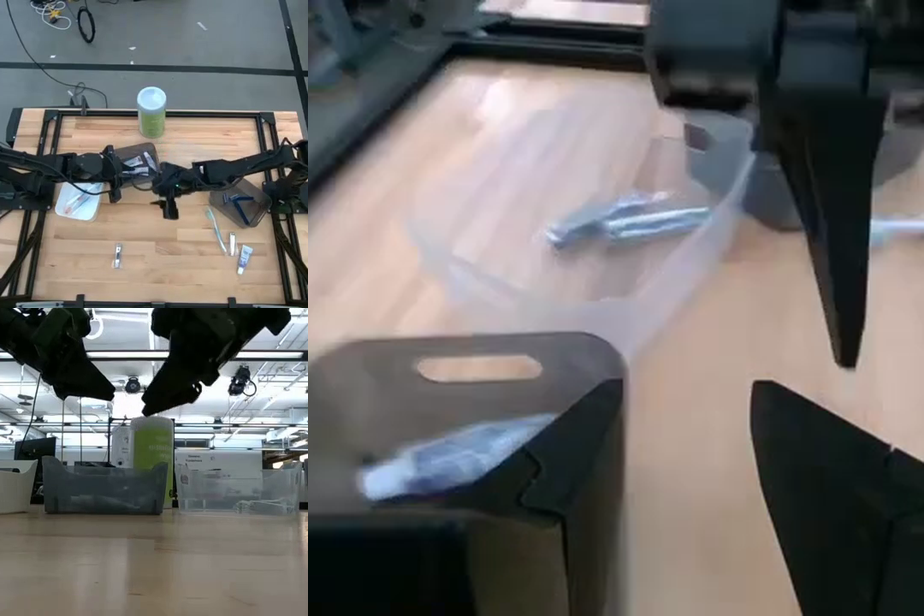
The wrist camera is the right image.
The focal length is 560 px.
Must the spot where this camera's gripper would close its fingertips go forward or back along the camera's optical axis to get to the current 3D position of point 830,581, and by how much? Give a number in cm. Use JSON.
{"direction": "back", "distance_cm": 3.8}

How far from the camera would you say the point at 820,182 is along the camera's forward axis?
0.473 ft

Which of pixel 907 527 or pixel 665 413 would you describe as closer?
pixel 907 527

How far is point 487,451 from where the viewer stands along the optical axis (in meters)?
0.27

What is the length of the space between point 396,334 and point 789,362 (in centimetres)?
24.4

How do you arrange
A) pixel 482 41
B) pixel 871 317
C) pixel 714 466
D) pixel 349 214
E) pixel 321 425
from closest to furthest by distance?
pixel 321 425 → pixel 714 466 → pixel 871 317 → pixel 349 214 → pixel 482 41

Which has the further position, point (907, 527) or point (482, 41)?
point (482, 41)

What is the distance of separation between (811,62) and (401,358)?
202 mm

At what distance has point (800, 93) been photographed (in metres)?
0.13

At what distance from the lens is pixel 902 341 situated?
1.079 feet

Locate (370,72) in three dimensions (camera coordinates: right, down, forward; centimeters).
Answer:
(-110.8, -106.5, 255.2)

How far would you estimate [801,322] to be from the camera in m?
0.34

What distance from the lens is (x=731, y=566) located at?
248mm

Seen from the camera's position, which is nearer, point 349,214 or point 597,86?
point 349,214

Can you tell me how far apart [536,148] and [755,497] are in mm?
354

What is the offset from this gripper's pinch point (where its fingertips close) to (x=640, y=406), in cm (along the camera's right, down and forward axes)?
(-0.1, 3.5, 20.0)

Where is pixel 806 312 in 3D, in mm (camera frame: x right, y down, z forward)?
(122, 3, 349)

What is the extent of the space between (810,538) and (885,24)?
0.13 m

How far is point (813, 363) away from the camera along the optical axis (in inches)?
12.66

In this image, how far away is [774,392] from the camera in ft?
0.32

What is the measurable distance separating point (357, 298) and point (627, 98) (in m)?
0.32

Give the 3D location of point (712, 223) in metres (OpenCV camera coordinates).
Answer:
(0.060, -0.052, 0.340)

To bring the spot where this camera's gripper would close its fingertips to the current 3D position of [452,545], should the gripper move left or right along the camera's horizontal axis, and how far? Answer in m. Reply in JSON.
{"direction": "left", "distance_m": 0.025}

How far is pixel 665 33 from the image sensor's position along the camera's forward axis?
134mm

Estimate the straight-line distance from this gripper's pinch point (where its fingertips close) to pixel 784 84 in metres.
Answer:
0.08

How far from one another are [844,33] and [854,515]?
12.0 centimetres

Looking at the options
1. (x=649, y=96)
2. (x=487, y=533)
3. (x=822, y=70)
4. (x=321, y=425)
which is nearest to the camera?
(x=487, y=533)
